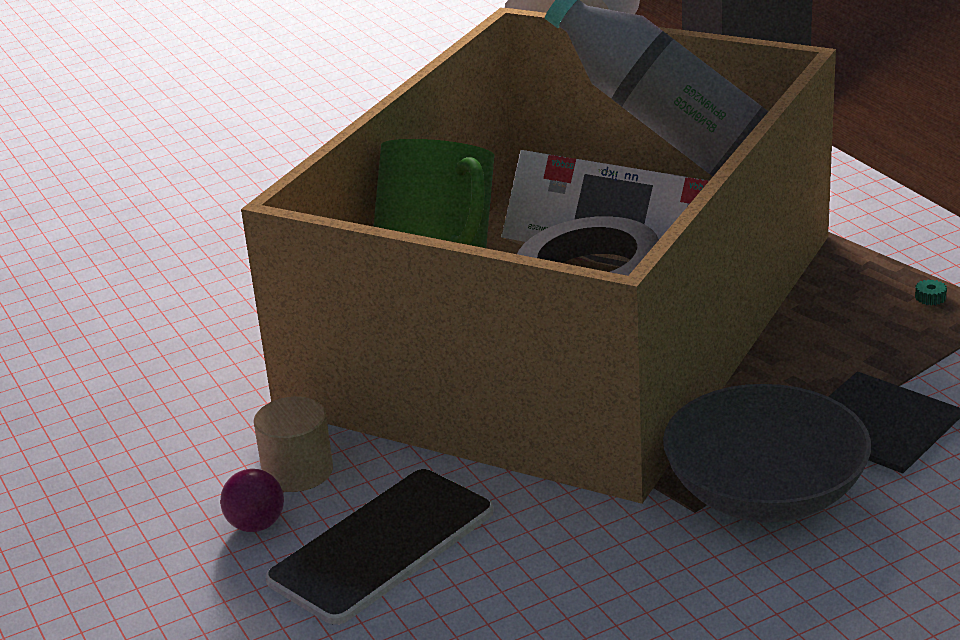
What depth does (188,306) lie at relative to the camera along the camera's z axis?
1.446 meters

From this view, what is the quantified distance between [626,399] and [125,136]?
31.44 inches

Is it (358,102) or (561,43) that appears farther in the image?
(358,102)

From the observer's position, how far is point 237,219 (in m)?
1.575

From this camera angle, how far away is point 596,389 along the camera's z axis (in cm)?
114.1

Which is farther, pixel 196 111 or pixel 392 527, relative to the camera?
pixel 196 111

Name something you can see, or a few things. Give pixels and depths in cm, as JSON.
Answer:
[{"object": "phone", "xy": [378, 546], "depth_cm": 114.2}, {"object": "bowl", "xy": [767, 451], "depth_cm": 120.4}]

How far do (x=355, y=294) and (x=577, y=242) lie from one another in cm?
21.8

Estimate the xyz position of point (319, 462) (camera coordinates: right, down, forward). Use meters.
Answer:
(-0.112, 0.099, 1.210)

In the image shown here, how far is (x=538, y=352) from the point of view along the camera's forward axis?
3.769 ft

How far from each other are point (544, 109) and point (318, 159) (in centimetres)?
31.7

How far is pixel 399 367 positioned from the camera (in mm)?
1216

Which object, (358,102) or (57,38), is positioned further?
(57,38)

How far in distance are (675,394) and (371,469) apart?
0.728 feet

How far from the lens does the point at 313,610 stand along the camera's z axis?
3.596 ft

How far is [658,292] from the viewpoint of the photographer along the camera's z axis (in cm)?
112.1

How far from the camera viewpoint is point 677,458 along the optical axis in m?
1.170

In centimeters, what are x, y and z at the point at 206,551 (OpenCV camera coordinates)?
(-18.3, 15.5, 116.3)
